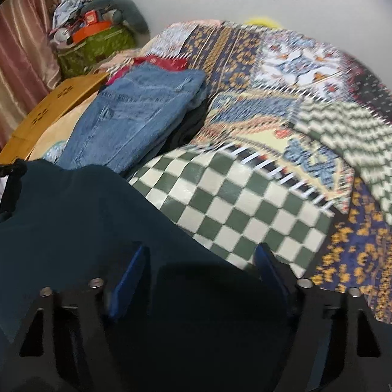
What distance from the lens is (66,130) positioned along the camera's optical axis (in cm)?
32.1

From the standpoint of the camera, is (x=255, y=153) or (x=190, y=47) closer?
(x=255, y=153)

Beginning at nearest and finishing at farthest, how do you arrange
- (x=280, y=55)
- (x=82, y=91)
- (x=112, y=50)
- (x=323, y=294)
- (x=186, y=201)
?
1. (x=323, y=294)
2. (x=186, y=201)
3. (x=280, y=55)
4. (x=82, y=91)
5. (x=112, y=50)

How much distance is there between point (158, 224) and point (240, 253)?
0.202ft

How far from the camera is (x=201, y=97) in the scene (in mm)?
260

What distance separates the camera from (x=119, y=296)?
6.3cm

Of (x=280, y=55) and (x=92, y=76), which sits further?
(x=92, y=76)

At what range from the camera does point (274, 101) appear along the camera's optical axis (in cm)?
20.0

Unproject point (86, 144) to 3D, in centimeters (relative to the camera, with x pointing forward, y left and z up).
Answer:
(23.9, 16.4, 7.8)

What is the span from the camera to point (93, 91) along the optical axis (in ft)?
1.550

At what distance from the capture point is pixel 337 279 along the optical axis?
0.111 metres

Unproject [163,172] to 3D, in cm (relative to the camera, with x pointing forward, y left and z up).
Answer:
(13.8, 2.4, 1.7)

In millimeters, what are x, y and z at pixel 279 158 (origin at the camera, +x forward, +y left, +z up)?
(129, -63, 28)

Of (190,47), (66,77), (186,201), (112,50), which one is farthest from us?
(66,77)

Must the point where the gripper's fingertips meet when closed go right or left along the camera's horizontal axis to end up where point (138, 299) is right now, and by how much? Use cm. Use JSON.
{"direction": "left", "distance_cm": 3.4}

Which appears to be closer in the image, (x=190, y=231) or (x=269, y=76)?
(x=190, y=231)

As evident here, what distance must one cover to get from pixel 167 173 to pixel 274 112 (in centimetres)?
12.9

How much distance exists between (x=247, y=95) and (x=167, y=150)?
0.198m

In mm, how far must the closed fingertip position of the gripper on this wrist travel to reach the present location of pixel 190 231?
16

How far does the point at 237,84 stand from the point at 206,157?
0.287 metres

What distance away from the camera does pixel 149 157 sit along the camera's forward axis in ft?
0.563

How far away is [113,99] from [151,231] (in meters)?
0.267

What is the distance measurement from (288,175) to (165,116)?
0.148m

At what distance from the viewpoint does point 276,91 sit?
27.1 centimetres

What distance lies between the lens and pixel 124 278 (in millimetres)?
71

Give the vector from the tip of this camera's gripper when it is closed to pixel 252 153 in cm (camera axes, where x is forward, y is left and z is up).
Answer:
(0.3, -3.8, 7.1)

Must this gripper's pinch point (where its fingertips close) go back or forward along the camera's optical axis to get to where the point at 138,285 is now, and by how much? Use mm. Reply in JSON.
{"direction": "back", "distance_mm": 42}
